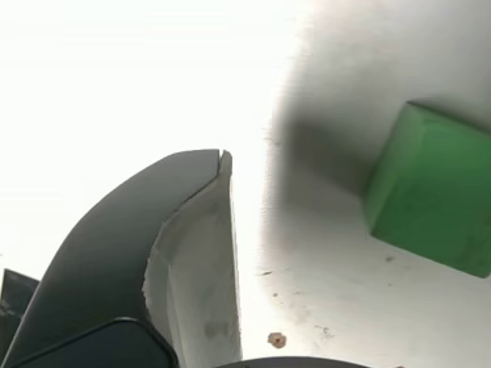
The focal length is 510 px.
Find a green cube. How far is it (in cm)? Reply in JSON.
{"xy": [453, 189], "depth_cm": 15.3}
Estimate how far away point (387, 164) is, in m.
0.18
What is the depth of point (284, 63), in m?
0.19
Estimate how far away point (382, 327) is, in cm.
21.6
